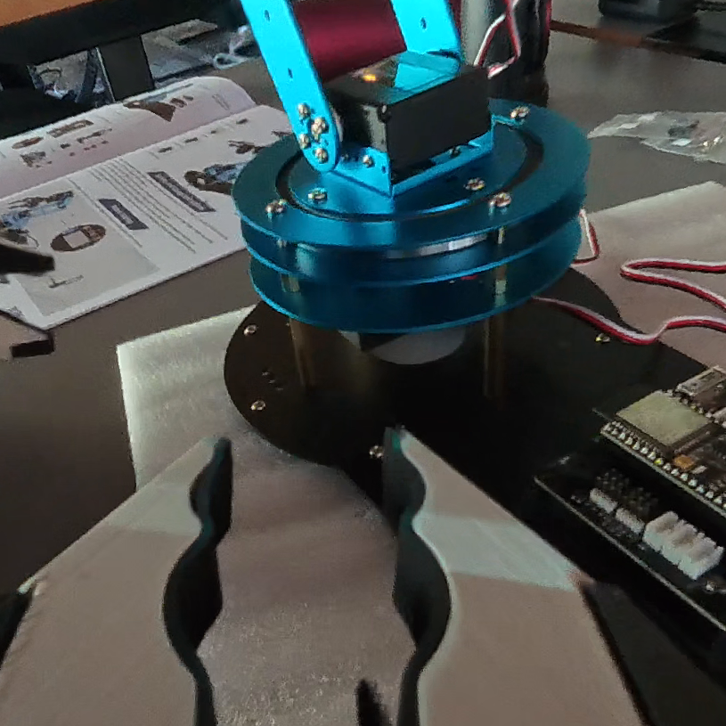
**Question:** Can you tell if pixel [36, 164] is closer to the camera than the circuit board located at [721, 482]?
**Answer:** no

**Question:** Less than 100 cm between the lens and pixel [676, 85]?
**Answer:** yes

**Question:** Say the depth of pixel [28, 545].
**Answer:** Its depth is about 24.6 cm.

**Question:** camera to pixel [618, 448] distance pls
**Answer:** Somewhere near 20.0 cm.

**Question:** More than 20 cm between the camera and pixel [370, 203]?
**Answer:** yes

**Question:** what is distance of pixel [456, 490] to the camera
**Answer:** About 11.3 cm from the camera.

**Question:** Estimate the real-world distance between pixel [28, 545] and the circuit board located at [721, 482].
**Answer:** About 22.3 cm, straight-line.

